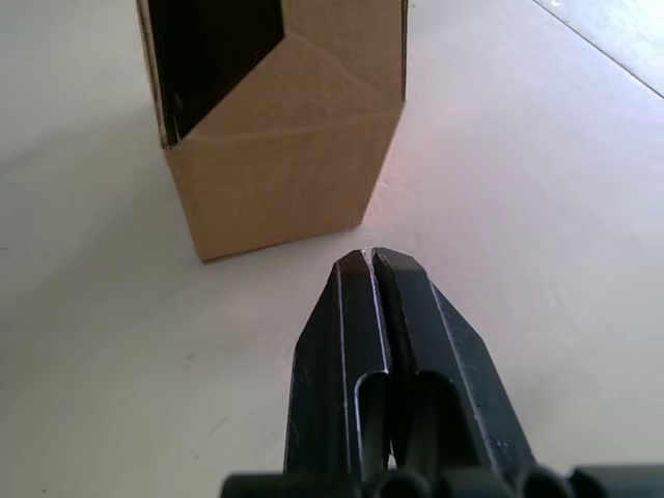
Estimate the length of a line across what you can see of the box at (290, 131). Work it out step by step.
Actual span ≈ 6.3 cm
Endpoints: (159, 131), (394, 131)
Apparent span = 394 - 159 = 235 px
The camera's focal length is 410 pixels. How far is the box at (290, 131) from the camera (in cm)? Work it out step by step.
Depth = focal length · actual span / apparent span = 410 · 6.3 / 235 = 11.0 cm
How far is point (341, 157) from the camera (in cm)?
12.1
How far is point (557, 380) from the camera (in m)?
0.126
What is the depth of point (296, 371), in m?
0.063
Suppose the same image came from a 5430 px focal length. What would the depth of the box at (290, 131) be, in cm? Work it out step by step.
Depth = focal length · actual span / apparent span = 5430 · 6.3 / 235 = 145.6 cm
